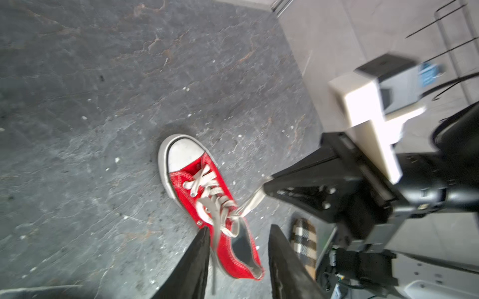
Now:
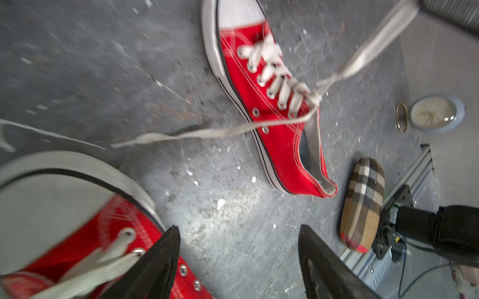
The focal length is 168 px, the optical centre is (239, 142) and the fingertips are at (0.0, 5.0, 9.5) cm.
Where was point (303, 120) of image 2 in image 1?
[229, 229]
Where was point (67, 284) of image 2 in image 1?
out of view
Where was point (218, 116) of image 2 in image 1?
[174, 226]
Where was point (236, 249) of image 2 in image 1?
out of view
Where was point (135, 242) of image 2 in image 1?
out of view
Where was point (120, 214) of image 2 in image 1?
out of view
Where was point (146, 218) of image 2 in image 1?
out of view
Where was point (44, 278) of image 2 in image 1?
out of view
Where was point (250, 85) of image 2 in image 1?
[193, 206]
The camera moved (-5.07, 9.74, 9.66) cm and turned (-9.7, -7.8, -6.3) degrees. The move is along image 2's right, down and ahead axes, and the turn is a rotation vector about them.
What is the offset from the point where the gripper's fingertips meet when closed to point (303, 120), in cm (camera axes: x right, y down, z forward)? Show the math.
In image 1: (229, 229)
Lens distortion: small, but non-square pixels can throw off triangulation
Depth ≈ 15.5 cm
Right of the camera = (x − centre x) × depth ÷ focal length = (303 − 239) × 15.5 ÷ 168 = 5.9 cm
Down from the camera = (y − centre y) × depth ÷ focal length = (120 − 142) × 15.5 ÷ 168 = -2.0 cm
From the fingertips = (right, down, depth) − fingertips = (5.9, -2.0, 15.5) − (0.0, 5.0, 9.5) = (5.9, -7.0, 6.0) cm
Between the fingers? no
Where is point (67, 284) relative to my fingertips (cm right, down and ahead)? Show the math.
In image 1: out of view, so can't triangulate
Depth ≈ 9.6 cm
Right of the camera ≈ -9.8 cm
Down from the camera ≈ 7.6 cm
From the fingertips = (right, down, depth) − fingertips = (-9.8, 7.6, 9.6) − (0.0, 5.0, 9.5) = (-9.8, 2.6, 0.1) cm
Between the fingers? no
